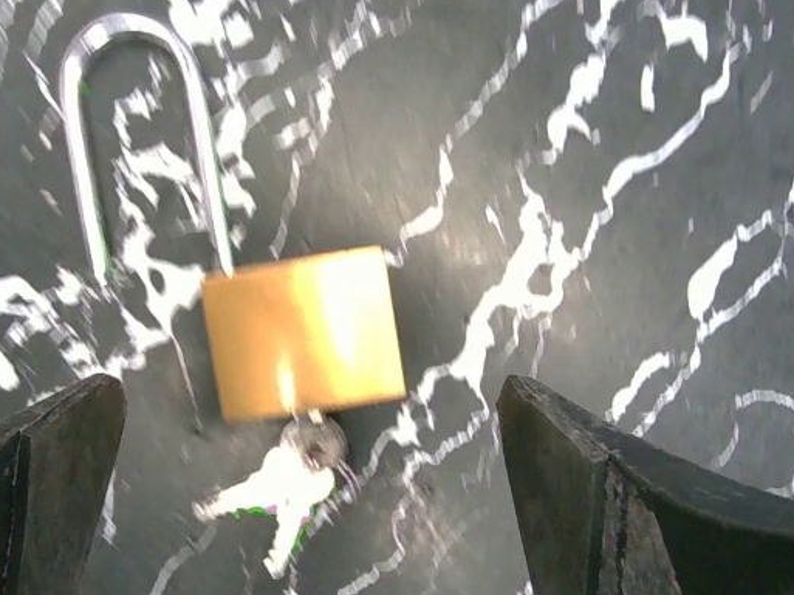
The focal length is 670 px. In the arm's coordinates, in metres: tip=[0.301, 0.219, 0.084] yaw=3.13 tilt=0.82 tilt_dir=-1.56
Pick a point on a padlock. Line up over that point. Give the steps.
Padlock: at (299, 312)
Where the gripper would land: (318, 361)
Gap right in the picture ≈ -0.005 m
Gap up in the picture ≈ 0.014 m
Picture right, in the arm's axes = (cos(yaw), sin(yaw)) = (cos(3.13), sin(3.13)) = (-1.000, 0.012)
Picture up, in the arm's axes = (-sin(yaw), cos(yaw)) = (-0.012, -1.000)
Move = gap right · picture right + gap up · picture up = -0.005 · (-1.000, 0.012) + 0.014 · (-0.012, -1.000) = (0.005, -0.014) m
Goal = tip + move = (0.301, 0.219) + (0.005, -0.014) = (0.306, 0.205) m
Distance to move = √(0.005² + (-0.014)²) = 0.015 m
Lined up to begin with (within 0.02 m)? 0.015 < 0.02, so yes
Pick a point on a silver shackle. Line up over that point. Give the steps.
Silver shackle: at (126, 25)
Where the gripper would land: (318, 361)
Gap right in the picture ≈ -0.058 m
Gap up in the picture ≈ 0.102 m
Picture right, in the arm's axes = (cos(yaw), sin(yaw)) = (cos(3.13), sin(3.13)) = (-1.000, 0.012)
Picture up, in the arm's axes = (-sin(yaw), cos(yaw)) = (-0.012, -1.000)
Move = gap right · picture right + gap up · picture up = -0.058 · (-1.000, 0.012) + 0.102 · (-0.012, -1.000) = (0.057, -0.103) m
Goal = tip + move = (0.301, 0.219) + (0.057, -0.103) = (0.358, 0.116) m
Distance to move = √(0.057² + (-0.103)²) = 0.118 m
Lined up to begin with (within 0.02 m)? 0.118 ≥ 0.02, so no
